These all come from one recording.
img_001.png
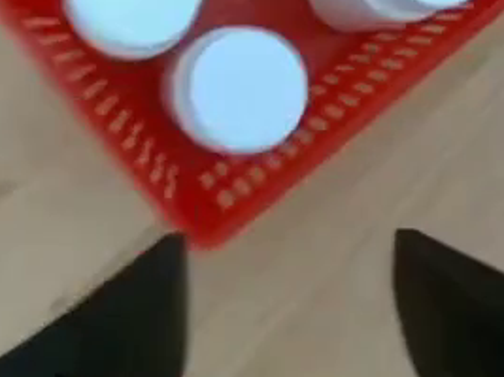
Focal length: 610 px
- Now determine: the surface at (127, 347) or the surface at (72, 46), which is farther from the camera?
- The surface at (72, 46) is the more distant one.
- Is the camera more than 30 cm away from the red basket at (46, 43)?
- No.
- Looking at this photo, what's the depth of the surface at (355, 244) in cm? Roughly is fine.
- Roughly 27 cm from the viewpoint.
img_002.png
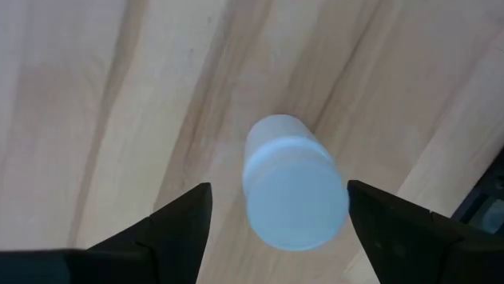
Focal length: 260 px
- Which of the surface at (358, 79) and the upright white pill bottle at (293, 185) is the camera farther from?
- the surface at (358, 79)
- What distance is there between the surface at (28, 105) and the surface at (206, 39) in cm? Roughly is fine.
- About 11 cm.
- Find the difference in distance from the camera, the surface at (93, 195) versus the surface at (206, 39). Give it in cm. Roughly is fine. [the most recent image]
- Something like 3 cm.
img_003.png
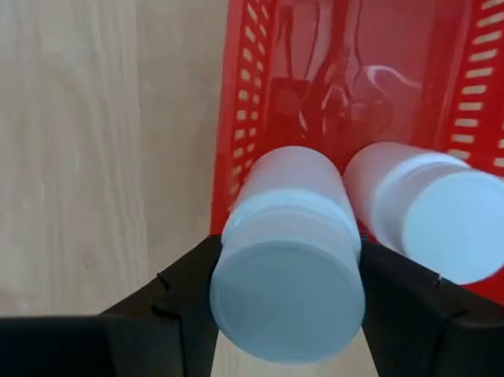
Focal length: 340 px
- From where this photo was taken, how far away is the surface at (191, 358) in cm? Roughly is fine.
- 7 cm from the camera.
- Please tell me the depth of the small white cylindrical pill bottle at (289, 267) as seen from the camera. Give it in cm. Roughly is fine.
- It's about 7 cm away.
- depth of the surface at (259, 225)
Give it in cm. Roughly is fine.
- Looks like 8 cm.
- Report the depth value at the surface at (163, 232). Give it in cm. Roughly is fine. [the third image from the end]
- Maybe 25 cm.
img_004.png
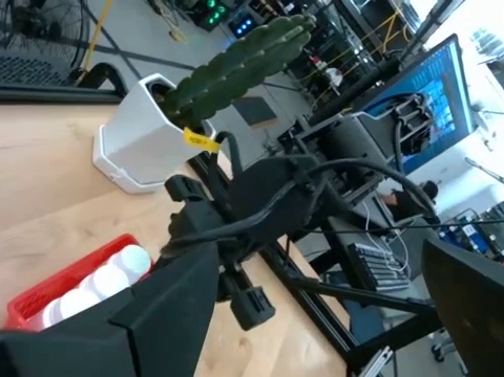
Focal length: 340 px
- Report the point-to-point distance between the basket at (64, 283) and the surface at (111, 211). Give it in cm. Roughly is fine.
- Straight line: 18 cm.
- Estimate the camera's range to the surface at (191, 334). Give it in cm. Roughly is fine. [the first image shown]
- Roughly 26 cm.
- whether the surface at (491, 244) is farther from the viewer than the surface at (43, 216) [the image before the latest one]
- No.
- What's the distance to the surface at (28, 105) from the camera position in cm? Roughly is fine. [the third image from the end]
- The depth is 15 cm.
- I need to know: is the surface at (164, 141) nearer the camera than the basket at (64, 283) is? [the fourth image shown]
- No.
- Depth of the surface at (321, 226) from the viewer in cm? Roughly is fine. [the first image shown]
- It's roughly 27 cm from the lens.
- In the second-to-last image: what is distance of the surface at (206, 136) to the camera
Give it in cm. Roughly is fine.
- Maybe 17 cm.
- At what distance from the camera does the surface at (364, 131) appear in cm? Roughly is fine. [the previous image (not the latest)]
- Roughly 16 cm.
